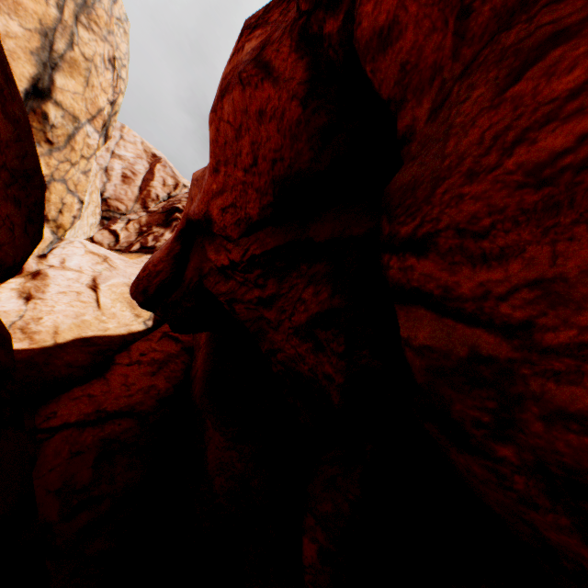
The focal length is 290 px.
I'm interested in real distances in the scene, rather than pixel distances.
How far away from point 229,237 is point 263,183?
2.24m

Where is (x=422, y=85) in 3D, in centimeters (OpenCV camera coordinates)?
(114, -185, 261)

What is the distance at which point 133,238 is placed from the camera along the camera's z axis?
22500mm

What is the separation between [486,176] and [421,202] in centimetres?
48

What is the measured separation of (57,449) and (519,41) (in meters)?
16.6

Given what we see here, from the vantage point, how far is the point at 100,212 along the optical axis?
30.0m

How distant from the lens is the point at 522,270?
5.63 feet

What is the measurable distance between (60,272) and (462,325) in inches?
766

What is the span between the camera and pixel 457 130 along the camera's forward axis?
2.07 m

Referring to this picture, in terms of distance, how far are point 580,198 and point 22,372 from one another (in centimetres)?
1793

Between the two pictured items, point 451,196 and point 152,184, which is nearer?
point 451,196

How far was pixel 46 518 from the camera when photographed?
10.0 metres

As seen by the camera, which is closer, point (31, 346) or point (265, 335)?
point (265, 335)

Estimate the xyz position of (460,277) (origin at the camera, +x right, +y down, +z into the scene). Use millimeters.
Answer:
(1154, -118, 2035)

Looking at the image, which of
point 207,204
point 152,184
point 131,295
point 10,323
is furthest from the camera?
point 152,184

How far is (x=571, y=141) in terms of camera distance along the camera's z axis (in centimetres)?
150

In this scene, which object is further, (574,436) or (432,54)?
(432,54)

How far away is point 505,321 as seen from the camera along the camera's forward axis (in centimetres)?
178

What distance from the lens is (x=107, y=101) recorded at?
18.7 m

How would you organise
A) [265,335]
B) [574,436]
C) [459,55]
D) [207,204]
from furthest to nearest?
[207,204]
[265,335]
[459,55]
[574,436]

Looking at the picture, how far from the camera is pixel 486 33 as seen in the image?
6.72 feet

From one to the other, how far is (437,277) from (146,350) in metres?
17.1

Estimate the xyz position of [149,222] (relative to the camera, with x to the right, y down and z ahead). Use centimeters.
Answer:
(-1169, -575, 2375)
